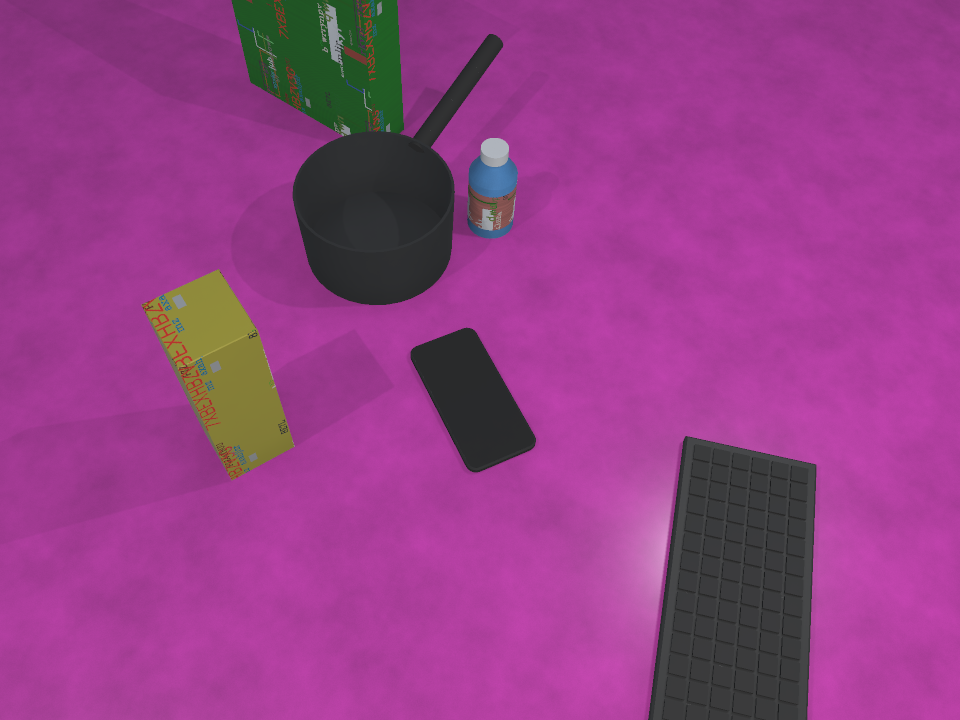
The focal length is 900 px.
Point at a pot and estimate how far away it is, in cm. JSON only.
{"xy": [384, 203], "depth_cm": 105.9}
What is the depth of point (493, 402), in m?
0.918
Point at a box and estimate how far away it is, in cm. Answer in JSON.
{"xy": [222, 371], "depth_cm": 73.1}
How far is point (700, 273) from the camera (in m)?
1.025
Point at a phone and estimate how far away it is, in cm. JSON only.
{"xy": [472, 400], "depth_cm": 91.9}
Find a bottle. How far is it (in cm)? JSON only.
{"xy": [492, 190], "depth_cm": 97.3}
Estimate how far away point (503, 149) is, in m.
0.955
